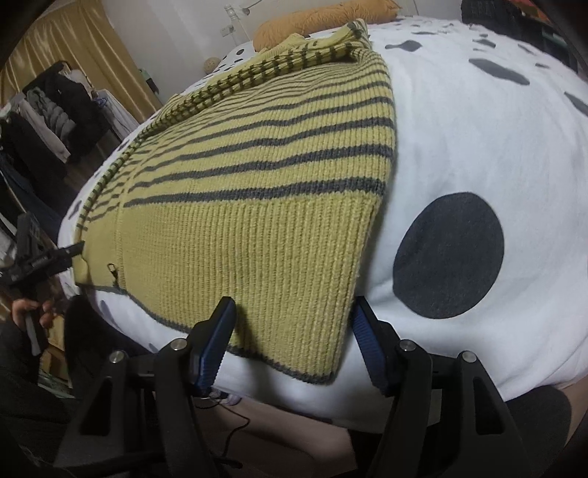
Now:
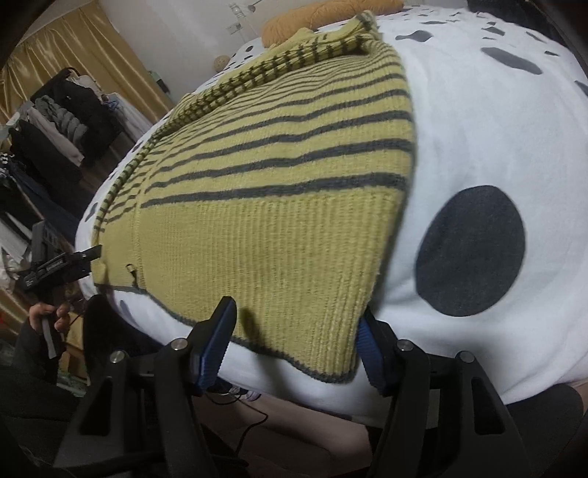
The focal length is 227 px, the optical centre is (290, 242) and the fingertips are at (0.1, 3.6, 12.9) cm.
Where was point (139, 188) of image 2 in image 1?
[123, 187]
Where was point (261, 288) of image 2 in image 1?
[240, 289]
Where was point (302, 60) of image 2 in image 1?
[290, 65]
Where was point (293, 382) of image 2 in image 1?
[274, 384]
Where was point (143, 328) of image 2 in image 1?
[123, 329]
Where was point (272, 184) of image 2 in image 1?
[253, 186]
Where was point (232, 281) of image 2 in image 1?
[212, 283]
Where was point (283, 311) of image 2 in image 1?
[262, 312]
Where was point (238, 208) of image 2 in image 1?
[219, 210]
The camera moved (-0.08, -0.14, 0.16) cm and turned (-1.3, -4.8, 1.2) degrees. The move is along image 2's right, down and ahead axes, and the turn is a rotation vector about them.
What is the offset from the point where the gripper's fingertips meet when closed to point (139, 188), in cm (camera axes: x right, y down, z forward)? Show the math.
Same point in image 1: (123, 187)
Lens distortion: too large to triangulate
Depth ≈ 21.4 cm
Right of the camera ≈ -17.4 cm
Down from the camera ≈ -6.1 cm
Offset = (right, down, depth) - fingertips = (-17.4, -6.1, 21.4) - (0.1, 3.6, 12.9) = (-17.5, -9.7, 8.5) cm
Between the fingers? no
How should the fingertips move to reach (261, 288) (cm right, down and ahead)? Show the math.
Same point in image 1: (240, 289)
Lens distortion: small
Without the rotation = (240, 289) rotated by (1.3, 4.8, -1.2) degrees = (261, 284)
Shift in y = 284 - 288 = -4 px, too small to triangulate
Depth ≈ 11.7 cm
Right of the camera = (x - centre x) · depth / focal length = (261 - 290) · 11.7 / 227 = -1.5 cm
Down from the camera = (y - centre y) · depth / focal length = (288 - 242) · 11.7 / 227 = 2.4 cm
Offset = (right, down, depth) - fingertips = (-1.5, 2.4, 11.7) - (0.1, 3.6, 12.9) = (-1.6, -1.2, -1.2) cm
Between the fingers? maybe
